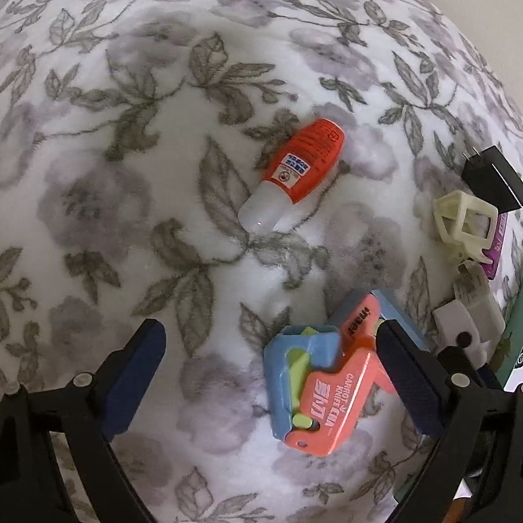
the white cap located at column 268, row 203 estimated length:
2.6 cm
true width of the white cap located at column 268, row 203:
1.8 cm
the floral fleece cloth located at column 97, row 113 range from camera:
13.0 cm
